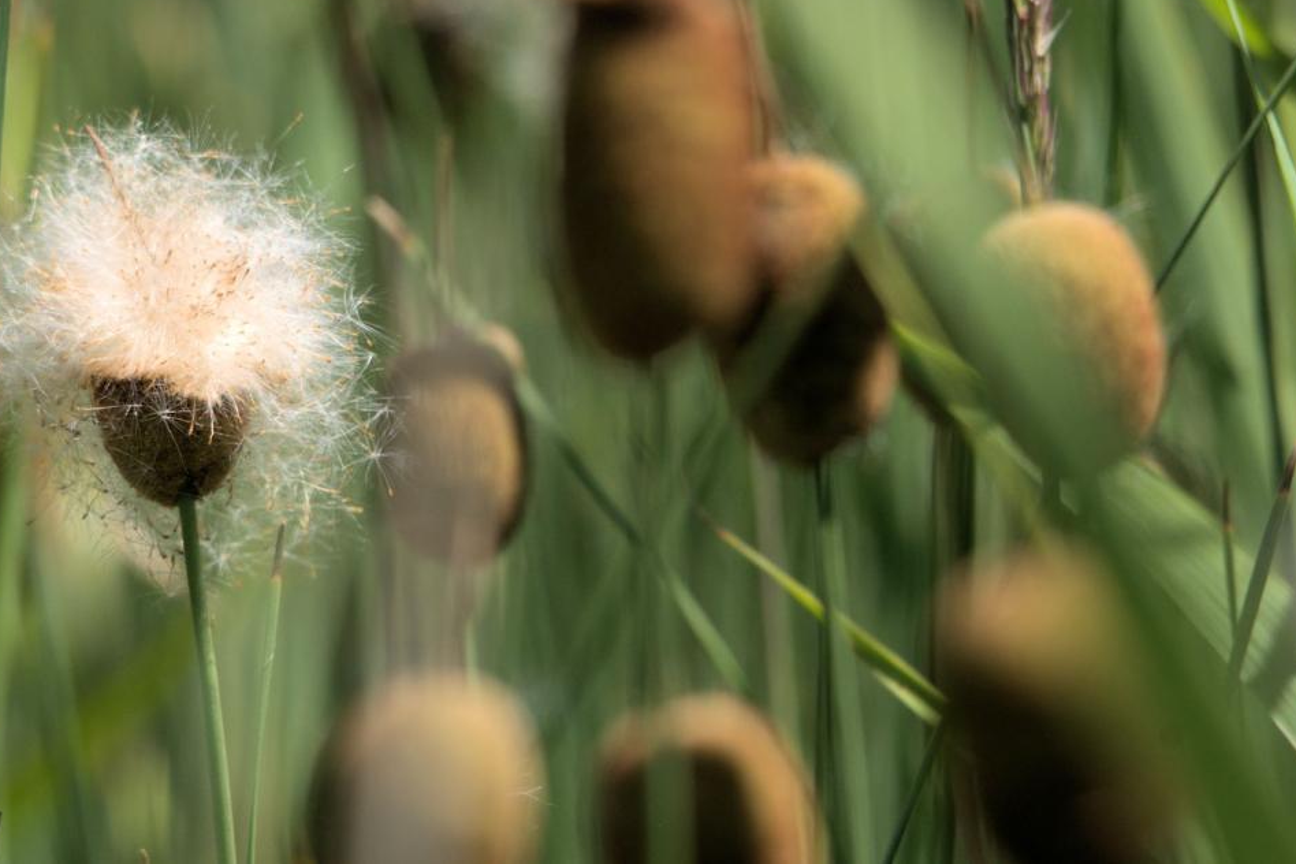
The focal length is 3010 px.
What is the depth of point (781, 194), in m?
0.338
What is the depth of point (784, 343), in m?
0.343
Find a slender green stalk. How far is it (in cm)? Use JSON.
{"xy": [1263, 563], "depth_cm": 31.8}
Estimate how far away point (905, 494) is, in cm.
45.6
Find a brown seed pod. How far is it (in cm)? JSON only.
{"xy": [659, 159], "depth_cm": 31.5}
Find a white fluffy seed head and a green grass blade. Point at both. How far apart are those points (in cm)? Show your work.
White fluffy seed head: pixel (189, 331), depth ≈ 32.1 cm
Green grass blade: pixel (857, 633), depth ≈ 34.7 cm
Gap across the image ≈ 8.1 cm
Depth gap = 34.7 − 32.1 = 2.6 cm
Distance = √(gap across the image² + depth gap²) = √(8.1² + 2.6²) = 8.5 cm
